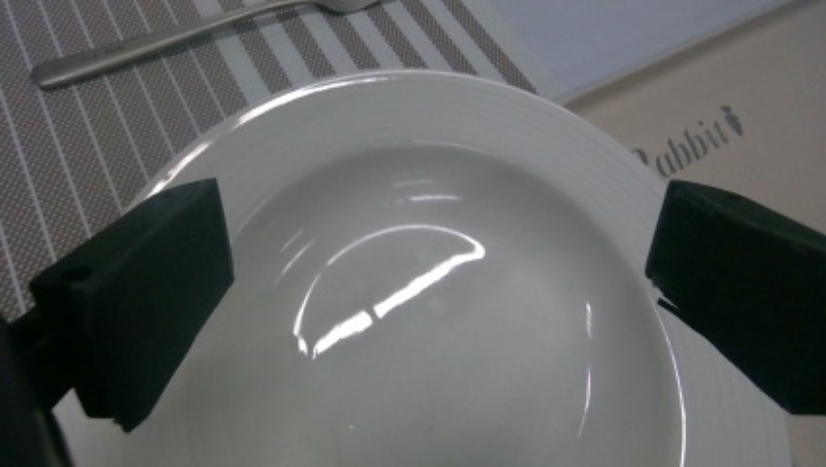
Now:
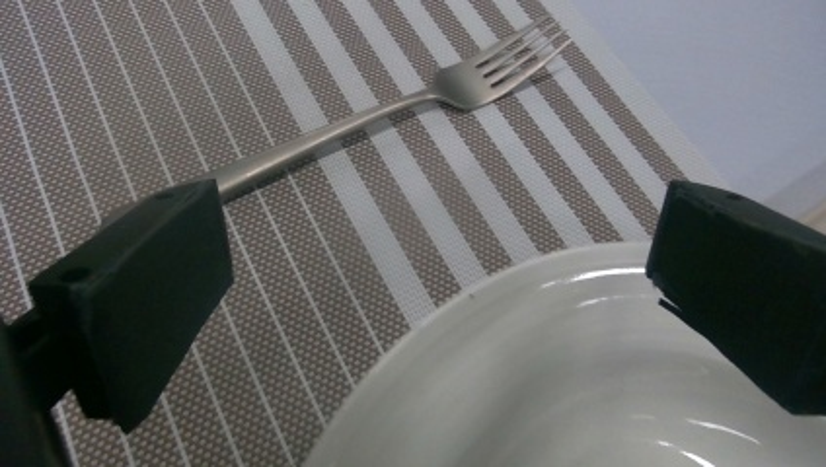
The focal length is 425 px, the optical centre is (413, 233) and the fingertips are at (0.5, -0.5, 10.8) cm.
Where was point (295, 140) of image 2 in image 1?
[197, 22]
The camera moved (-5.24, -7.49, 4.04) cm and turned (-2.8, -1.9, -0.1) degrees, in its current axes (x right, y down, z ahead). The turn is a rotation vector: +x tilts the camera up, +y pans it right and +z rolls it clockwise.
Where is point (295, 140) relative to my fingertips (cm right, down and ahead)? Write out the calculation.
Same point in image 1: (197, 22)
Lens distortion: small
With the camera's turn undone = (197, 22) rotated by (2.8, 1.9, 0.1) degrees = (210, -1)
Disparity in y = -1 − 140 = -141 px
Pixels from centre = -1 − 233 = -234 px
Depth = (focal length × move down − pixels from centre × move ahead) ÷ disparity = (425 × (-7.49) − (-234) × 4.04) ÷ (-141) = (-3183.25 − (-945.36)) ÷ (-141) = -2237.89 ÷ (-141) = 15.9 cm
Right of the camera = (x − centre x) × depth ÷ focal length = (295 − 413) × 15.9 ÷ 425 = -4.4 cm
Down from the camera = (y − centre y) × depth ÷ focal length = (140 − 233) × 15.9 ÷ 425 = -3.5 cm
Offset = (right, down, depth) − fingertips = (-4.4, -3.5, 15.9) − (0.5, -0.5, 10.8) = (-4.9, -3.0, 5.1) cm
Between the fingers? no
